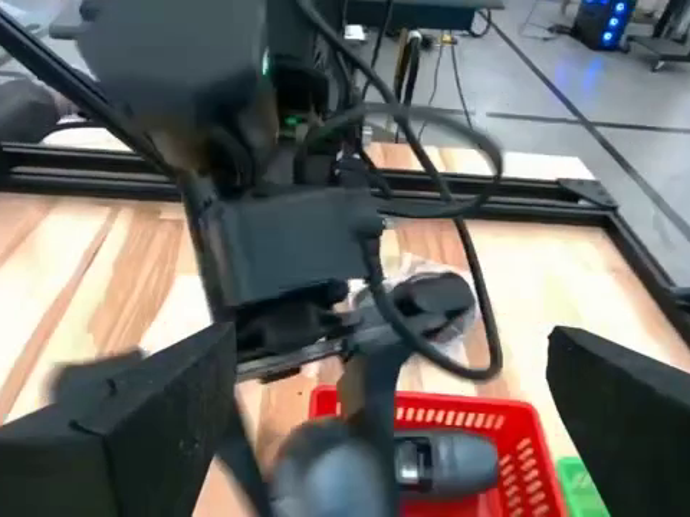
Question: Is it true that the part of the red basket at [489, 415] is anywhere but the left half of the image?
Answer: yes

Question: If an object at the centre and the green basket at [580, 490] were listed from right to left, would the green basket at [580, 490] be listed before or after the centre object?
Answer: before

